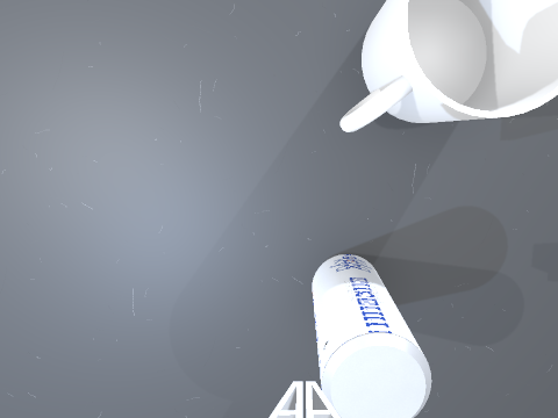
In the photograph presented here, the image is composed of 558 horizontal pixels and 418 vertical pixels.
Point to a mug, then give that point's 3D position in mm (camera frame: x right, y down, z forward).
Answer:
(471, 57), at (137, -108, 281)

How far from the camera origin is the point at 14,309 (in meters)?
0.336

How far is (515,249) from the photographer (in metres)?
0.309

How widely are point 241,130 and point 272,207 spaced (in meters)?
0.061

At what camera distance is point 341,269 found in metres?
0.279

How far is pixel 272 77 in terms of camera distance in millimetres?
294

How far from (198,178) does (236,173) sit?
29 mm

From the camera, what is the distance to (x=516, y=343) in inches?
12.73

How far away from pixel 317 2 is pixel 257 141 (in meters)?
0.105

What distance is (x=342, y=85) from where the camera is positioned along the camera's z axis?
0.960ft

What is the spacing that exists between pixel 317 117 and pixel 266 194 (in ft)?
0.225

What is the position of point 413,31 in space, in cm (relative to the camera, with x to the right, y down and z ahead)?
(9.4, -12.4, 28.0)

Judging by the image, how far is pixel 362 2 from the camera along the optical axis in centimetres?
28.2

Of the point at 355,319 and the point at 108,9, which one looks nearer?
the point at 355,319

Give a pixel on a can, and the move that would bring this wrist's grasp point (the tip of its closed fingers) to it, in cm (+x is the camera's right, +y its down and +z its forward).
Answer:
(365, 344), offset (3.3, 0.8, 7.1)

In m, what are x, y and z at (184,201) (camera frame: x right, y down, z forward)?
(-0.071, -0.006, 0.314)

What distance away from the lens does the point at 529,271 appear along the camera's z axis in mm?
312
